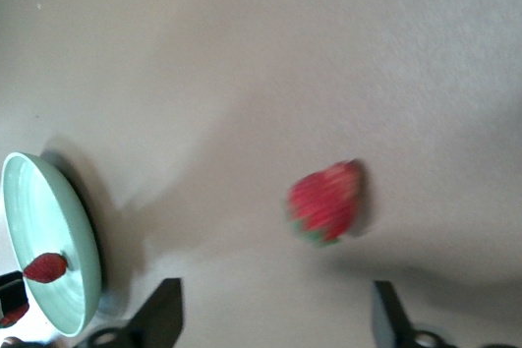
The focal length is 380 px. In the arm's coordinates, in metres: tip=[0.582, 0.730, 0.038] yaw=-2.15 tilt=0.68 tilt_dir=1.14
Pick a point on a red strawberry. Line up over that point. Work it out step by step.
Red strawberry: at (48, 266)
Going straight down, the gripper lands at: (327, 261)
Gap right in the picture ≈ -0.344 m
Gap up in the picture ≈ -0.104 m
Picture right, in the arm's axes = (cos(yaw), sin(yaw)) = (cos(-2.15), sin(-2.15)) = (-0.547, -0.837)
Picture up, in the arm's axes = (-sin(yaw), cos(yaw)) = (0.837, -0.547)
Move = gap right × picture right + gap up × picture up = -0.344 × (-0.547, -0.837) + (-0.104) × (0.837, -0.547) = (0.101, 0.345) m
New position = tip + move = (0.582, 0.730) + (0.101, 0.345) = (0.683, 1.075) m
Distance to move = √(0.101² + 0.345²) = 0.359 m
Already lined up (within 0.02 m)? 0.359 ≥ 0.02, so no
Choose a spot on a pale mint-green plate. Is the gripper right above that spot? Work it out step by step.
Pale mint-green plate: at (45, 216)
Going straight down, the gripper lands at: (327, 261)
Gap right in the picture ≈ -0.383 m
Gap up in the picture ≈ -0.061 m, ignoring height (the point only appears above the landing spot because of the viewpoint)
Picture right, in the arm's axes = (cos(yaw), sin(yaw)) = (cos(-2.15), sin(-2.15)) = (-0.547, -0.837)
Picture up, in the arm's axes = (-sin(yaw), cos(yaw)) = (0.837, -0.547)
Move = gap right × picture right + gap up × picture up = -0.383 × (-0.547, -0.837) + (-0.061) × (0.837, -0.547) = (0.158, 0.354) m
New position = tip + move = (0.582, 0.730) + (0.158, 0.354) = (0.740, 1.084) m
Distance to move = √(0.158² + 0.354²) = 0.388 m
Lined up (within 0.02 m)? 0.388 ≥ 0.02, so no
